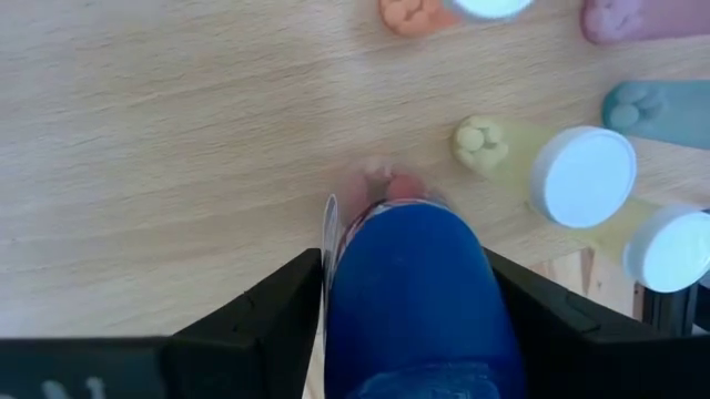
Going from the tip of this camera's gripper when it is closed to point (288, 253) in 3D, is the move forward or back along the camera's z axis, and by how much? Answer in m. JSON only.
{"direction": "forward", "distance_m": 0.042}

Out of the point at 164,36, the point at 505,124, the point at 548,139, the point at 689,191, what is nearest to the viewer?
the point at 548,139

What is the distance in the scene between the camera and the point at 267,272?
0.153 m

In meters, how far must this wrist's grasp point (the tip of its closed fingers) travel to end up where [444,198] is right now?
0.055

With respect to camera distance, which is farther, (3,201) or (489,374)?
(3,201)

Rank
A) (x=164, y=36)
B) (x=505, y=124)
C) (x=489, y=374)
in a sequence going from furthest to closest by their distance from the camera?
(x=505, y=124) > (x=164, y=36) > (x=489, y=374)

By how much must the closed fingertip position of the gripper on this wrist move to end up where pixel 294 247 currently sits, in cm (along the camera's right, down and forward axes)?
(-3.8, 0.1, 4.2)

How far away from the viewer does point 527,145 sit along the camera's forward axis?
101 millimetres

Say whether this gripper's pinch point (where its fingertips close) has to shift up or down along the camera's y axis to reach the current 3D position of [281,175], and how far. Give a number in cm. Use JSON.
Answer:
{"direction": "up", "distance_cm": 2.8}

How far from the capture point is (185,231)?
14.0 cm

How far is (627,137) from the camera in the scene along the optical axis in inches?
6.25

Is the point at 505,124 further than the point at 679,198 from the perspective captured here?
No

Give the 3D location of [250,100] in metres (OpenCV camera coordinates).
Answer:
(-0.039, -0.036, 0.128)

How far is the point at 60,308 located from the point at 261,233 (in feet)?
0.280

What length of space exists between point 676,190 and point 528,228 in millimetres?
78

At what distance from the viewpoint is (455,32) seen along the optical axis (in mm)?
132

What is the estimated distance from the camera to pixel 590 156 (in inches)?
3.48

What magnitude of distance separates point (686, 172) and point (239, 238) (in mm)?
209

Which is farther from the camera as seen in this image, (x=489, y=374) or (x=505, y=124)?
(x=505, y=124)

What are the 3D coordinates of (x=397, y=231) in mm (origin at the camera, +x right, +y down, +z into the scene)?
(8, 6, 77)

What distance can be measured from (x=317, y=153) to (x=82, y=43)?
83 millimetres

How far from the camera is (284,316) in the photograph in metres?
0.072

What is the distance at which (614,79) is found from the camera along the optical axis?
0.149m

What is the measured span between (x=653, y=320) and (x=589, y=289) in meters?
0.059

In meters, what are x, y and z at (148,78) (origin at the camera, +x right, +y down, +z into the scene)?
(-0.071, -0.041, 0.120)

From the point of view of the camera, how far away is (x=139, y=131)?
125 millimetres

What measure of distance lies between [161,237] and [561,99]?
0.170m
